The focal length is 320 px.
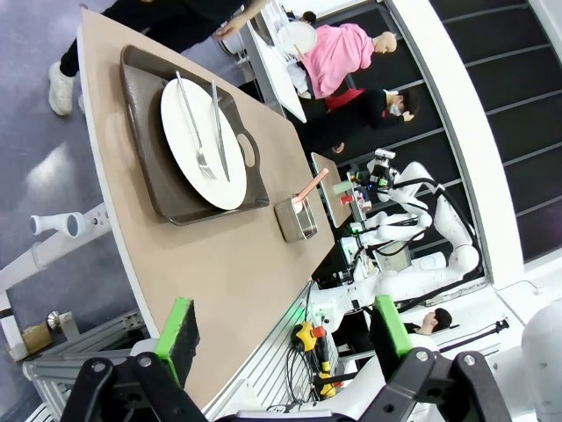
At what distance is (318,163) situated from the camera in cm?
251.2

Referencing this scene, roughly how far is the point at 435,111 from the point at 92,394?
5194 millimetres

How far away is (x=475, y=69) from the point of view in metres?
3.760

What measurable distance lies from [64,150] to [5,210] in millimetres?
410

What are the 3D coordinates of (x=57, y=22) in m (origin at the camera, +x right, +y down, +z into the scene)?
(-1.177, -1.020, 1.159)

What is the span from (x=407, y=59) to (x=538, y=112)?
2265 millimetres

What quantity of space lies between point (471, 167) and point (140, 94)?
16.024 feet

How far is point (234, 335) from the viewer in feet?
1.552

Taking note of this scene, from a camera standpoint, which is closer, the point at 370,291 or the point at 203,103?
the point at 203,103

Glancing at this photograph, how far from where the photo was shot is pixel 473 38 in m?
3.613

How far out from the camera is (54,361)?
0.621 metres

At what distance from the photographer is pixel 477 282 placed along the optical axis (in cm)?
456.4

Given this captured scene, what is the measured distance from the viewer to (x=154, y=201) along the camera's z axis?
1.287 ft

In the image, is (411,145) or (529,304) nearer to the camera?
(529,304)

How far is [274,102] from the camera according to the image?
148.6 centimetres

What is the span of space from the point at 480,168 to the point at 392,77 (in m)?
1.921

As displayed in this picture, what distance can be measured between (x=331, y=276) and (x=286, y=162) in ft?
4.685

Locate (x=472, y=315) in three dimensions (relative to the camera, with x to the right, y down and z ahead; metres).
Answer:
(2.834, 1.462, 3.953)

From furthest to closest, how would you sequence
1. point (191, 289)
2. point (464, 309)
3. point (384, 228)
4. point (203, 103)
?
point (464, 309) → point (384, 228) → point (203, 103) → point (191, 289)

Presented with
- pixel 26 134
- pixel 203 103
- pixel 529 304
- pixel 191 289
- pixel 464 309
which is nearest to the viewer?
pixel 191 289

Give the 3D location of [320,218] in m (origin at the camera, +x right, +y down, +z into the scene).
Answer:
(0.166, 0.011, 1.301)

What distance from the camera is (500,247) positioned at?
166.95 inches

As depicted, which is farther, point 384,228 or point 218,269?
point 384,228
